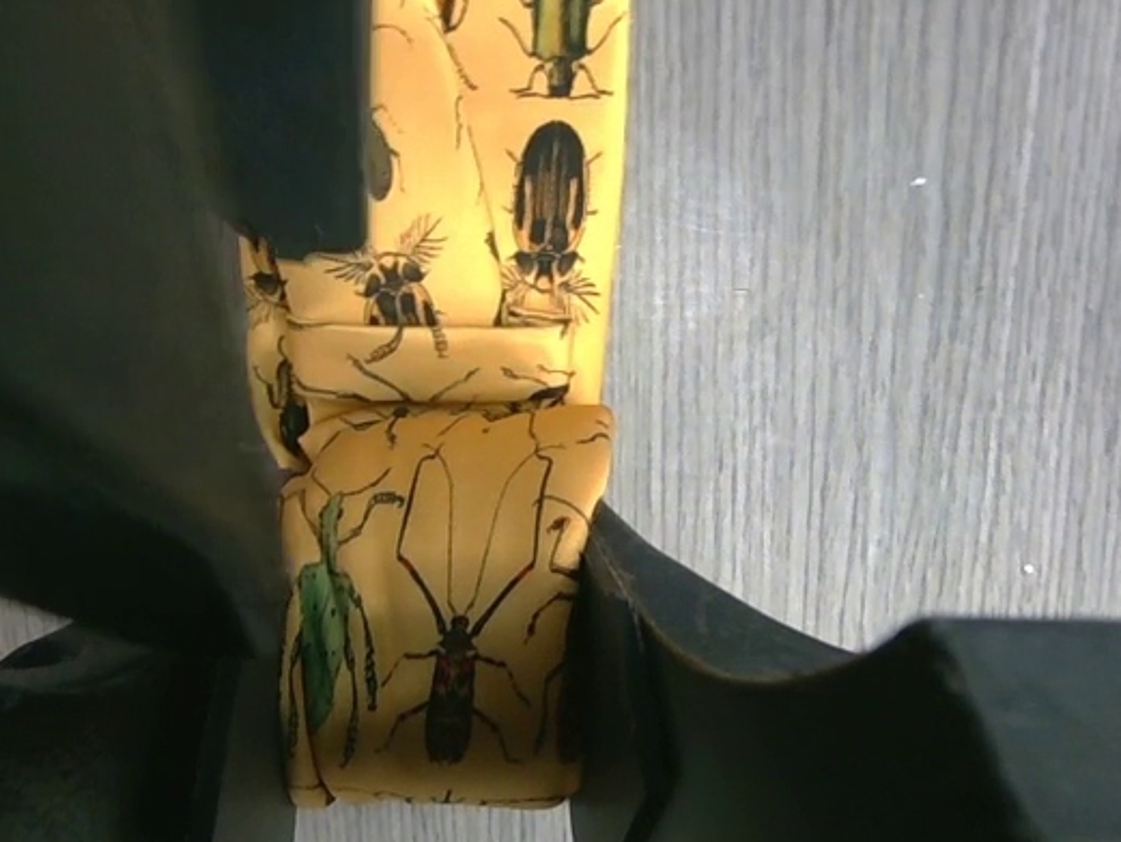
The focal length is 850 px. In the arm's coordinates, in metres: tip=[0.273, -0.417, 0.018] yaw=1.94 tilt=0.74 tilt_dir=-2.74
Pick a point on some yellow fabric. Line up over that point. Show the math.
Yellow fabric: at (429, 362)
Going straight down, the gripper lands at: (432, 491)
Offset right in the image ≈ 0.000 m
Offset up in the image ≈ 0.025 m
Image right, in the arm's axes = (cos(yaw), sin(yaw)) = (cos(1.94), sin(1.94)) = (-0.361, 0.933)
Image up, in the arm's axes = (-sin(yaw), cos(yaw)) = (-0.933, -0.361)
Move = offset right · image right + offset up · image up = 0.000 · (-0.361, 0.933) + 0.025 · (-0.933, -0.361) = (-0.023, -0.009) m
Target = tip + move = (0.273, -0.417) + (-0.023, -0.009) = (0.250, -0.426) m
Length of the move = √((-0.023)² + (-0.009)²) = 0.025 m
Lined up before moving (within 0.02 m)? 0.025 ≥ 0.02, so no
